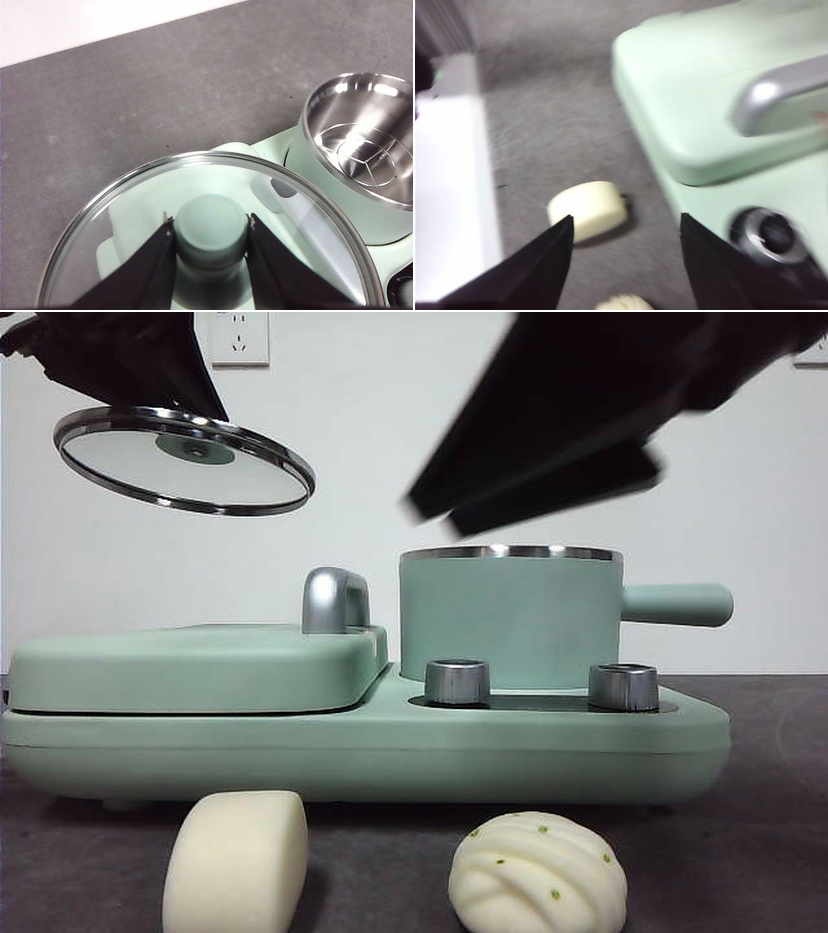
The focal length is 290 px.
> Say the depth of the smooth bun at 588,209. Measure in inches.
9.1 in
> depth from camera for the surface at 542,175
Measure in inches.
11.5 in
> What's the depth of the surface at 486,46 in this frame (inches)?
15.8 in
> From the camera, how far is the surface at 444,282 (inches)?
9.4 in
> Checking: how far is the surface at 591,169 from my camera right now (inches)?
11.6 in
